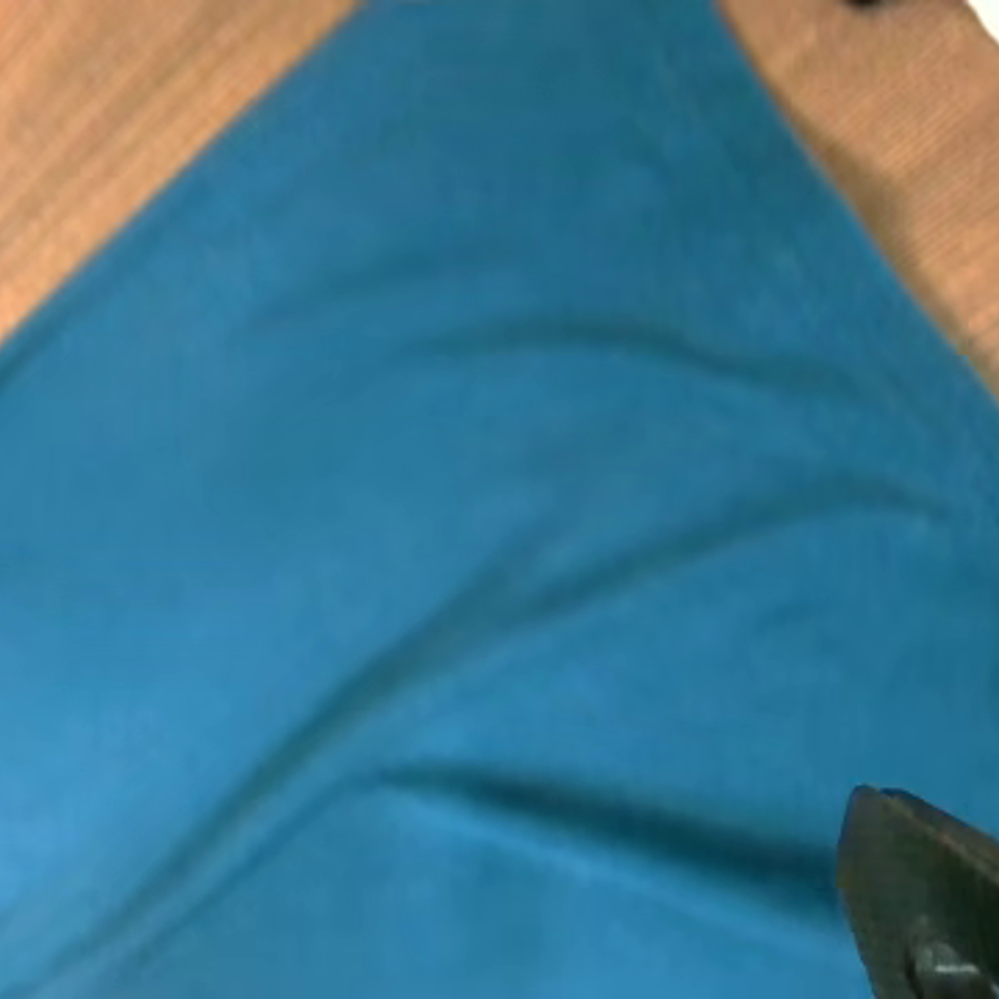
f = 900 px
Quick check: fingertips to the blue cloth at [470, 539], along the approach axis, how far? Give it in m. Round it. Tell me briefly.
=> About 0.22 m, forward only.
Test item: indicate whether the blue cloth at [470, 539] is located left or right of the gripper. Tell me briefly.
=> Right.
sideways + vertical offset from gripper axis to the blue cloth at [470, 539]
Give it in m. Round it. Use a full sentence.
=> The gripper should go 0.01 m to the right and 0.08 m down.
